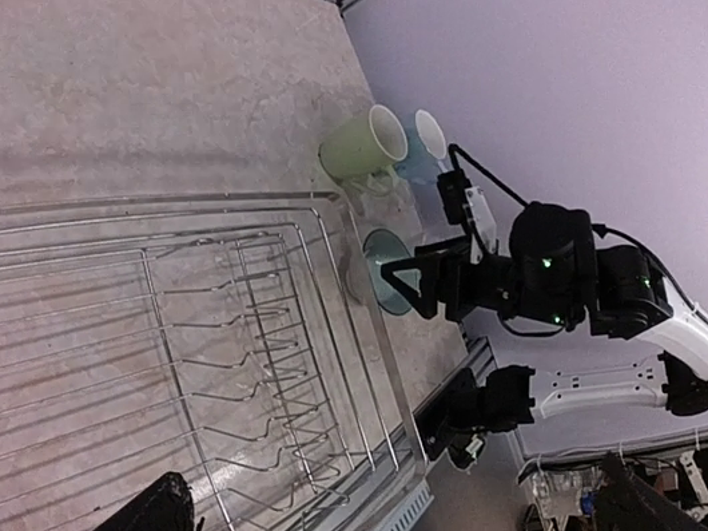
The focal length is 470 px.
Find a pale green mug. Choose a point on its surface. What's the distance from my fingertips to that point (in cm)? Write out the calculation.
Where the fingertips would meet: at (391, 499), depth ≈ 9.4 cm
Pale green mug: at (360, 154), depth ≈ 60.2 cm
Ahead = object depth - fingertip depth = 60.2 - 9.4 = 50.8 cm
Right of the fingertips ≈ -3.5 cm
Down from the fingertips ≈ -19.5 cm
Total distance = sqrt(ahead^2 + right^2 + down^2) = sqrt(50.8^2 + (-3.5)^2 + (-19.5)^2) = 54.5 cm
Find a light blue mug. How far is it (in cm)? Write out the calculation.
Location: (421, 165)
Edge pixels: (415, 183), (434, 118)
Size in pixels = sqrt((434 - 415)^2 + (183 - 118)^2) = 68 px
Actual size ≈ 10.7 cm
Distance from the camera = focal length * actual size / size in pixels = 470 * 10.7 / 68 = 74.0 cm
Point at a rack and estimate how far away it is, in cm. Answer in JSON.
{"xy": [146, 337], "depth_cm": 37.5}
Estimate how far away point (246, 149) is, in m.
0.533
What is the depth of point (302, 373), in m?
0.512
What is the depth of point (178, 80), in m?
0.470
